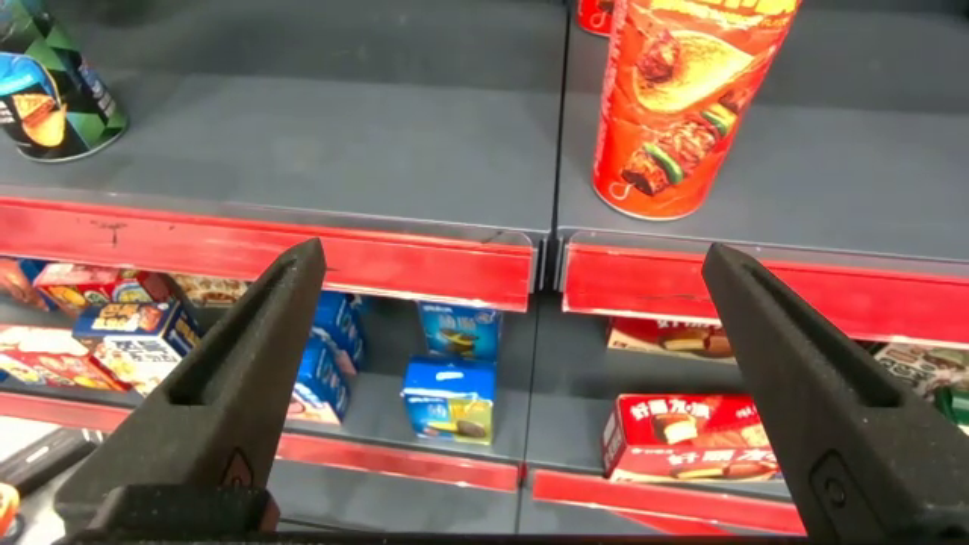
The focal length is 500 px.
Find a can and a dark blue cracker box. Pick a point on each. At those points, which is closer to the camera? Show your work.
Can: at (62, 115), depth ≈ 30.5 cm
Dark blue cracker box: at (448, 383), depth ≈ 48.4 cm
Depths: 30.5 < 48.4
Closer to the camera: can
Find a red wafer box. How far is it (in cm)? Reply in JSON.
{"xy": [677, 438], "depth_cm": 45.9}
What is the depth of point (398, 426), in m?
0.572
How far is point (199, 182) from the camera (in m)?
0.307
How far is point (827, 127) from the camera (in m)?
0.308
